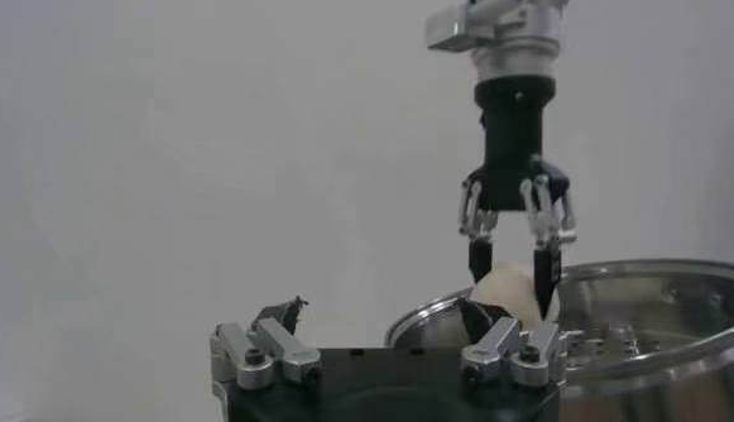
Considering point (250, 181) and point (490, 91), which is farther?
point (250, 181)

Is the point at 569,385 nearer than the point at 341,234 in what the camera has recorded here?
Yes

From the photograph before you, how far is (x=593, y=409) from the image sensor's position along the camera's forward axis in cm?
22.5

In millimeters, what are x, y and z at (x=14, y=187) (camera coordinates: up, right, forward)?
(38, -578, 662)

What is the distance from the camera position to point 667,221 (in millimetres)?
728

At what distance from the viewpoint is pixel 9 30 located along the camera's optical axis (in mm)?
659

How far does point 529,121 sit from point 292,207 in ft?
1.455

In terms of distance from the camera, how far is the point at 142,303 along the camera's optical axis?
2.218 ft

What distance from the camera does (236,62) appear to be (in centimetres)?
68.8

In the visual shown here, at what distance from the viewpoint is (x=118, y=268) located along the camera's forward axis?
2.210 ft

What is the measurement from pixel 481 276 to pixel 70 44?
2.423 feet

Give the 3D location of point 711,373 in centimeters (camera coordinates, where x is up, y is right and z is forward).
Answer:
(-8.6, 18.3, 22.2)

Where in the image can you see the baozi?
(507, 297)

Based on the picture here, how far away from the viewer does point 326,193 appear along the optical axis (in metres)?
0.698

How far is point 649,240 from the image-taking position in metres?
0.725

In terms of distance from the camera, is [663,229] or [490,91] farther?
[663,229]

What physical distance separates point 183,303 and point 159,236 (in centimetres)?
11.8

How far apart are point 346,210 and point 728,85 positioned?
0.708 meters
